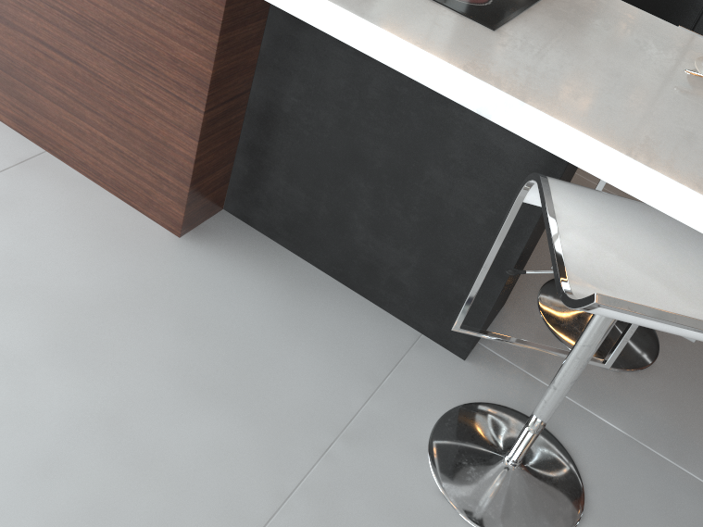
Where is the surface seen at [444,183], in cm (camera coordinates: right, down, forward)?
(20, -18, 179)

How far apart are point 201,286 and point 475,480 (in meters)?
0.76

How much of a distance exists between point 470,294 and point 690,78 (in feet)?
2.12

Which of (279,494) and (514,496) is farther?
(514,496)

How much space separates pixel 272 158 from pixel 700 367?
1277mm

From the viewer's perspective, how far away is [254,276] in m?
2.01

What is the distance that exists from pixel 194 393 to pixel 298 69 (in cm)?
75

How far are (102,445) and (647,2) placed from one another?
7.16 ft

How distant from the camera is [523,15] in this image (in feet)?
5.60

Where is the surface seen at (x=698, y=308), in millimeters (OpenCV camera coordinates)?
(548, 71, 1294)

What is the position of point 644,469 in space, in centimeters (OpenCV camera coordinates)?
(67, 47, 189)

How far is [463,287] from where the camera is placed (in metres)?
1.89

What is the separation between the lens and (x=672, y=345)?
7.42 feet

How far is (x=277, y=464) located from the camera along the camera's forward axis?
1631 mm

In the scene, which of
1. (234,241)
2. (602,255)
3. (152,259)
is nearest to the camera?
(602,255)

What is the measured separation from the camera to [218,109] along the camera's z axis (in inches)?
72.9

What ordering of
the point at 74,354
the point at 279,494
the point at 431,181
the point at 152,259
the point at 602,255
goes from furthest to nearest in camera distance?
the point at 152,259
the point at 431,181
the point at 74,354
the point at 279,494
the point at 602,255

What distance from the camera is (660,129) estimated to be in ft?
4.78

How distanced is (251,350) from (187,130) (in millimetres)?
520

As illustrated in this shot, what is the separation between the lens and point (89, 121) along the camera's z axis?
6.59 feet

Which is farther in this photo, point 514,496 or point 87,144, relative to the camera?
point 87,144

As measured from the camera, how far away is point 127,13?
1.78 meters

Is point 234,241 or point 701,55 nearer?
point 701,55
